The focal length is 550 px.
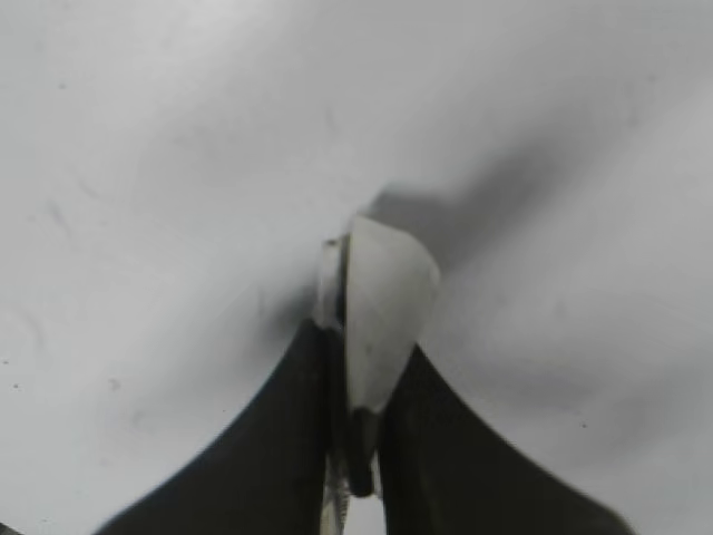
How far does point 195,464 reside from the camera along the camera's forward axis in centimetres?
6.9

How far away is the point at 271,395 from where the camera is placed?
0.086 meters

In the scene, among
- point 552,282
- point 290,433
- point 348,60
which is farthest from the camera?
point 552,282

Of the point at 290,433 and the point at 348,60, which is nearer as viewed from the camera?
the point at 290,433

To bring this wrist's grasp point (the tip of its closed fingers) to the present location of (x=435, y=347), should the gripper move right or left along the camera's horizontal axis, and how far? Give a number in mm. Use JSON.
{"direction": "right", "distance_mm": 19}

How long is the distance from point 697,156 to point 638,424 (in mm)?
72

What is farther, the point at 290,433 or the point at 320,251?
the point at 320,251

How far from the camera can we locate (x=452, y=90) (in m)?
0.102

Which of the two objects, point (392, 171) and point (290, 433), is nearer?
point (290, 433)

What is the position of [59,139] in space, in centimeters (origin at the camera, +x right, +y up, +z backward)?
(-6.1, 2.2, -11.2)

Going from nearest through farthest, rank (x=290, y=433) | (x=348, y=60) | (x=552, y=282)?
1. (x=290, y=433)
2. (x=348, y=60)
3. (x=552, y=282)

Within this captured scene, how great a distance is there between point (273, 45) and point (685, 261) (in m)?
0.095

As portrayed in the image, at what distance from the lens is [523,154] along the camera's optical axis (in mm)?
107

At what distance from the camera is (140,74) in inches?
4.10

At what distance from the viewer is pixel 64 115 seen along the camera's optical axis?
10.9 cm

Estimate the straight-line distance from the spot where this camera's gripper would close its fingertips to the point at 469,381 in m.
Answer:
0.034

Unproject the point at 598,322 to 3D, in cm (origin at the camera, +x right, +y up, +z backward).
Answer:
(5.5, -1.7, -12.6)

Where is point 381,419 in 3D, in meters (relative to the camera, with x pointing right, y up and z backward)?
(0.004, -0.030, -0.097)

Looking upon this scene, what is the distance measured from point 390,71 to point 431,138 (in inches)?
0.59

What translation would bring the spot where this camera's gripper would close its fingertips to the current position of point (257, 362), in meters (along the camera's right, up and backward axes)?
(-0.024, -0.004, -0.017)

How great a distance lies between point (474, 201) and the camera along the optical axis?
113mm

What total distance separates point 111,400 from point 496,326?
0.103 m

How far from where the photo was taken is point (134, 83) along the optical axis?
105mm

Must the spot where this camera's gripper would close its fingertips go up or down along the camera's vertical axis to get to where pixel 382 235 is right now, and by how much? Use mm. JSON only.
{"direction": "up", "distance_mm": 28}

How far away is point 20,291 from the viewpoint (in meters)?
0.132

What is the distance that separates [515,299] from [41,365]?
121 millimetres

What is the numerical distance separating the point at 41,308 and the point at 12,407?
0.039 metres
